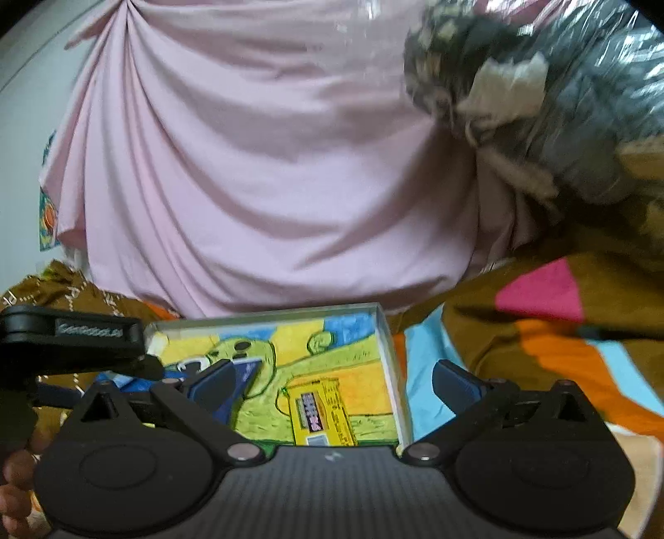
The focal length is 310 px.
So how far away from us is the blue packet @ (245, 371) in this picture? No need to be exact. about 336 millimeters
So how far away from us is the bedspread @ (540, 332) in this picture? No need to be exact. about 241 millimeters
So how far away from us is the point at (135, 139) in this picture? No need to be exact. about 476 millimeters
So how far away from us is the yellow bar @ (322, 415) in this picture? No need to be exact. about 258 millimeters
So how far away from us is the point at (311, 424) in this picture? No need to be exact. about 249 millimeters
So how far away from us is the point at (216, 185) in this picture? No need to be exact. about 485 millimeters
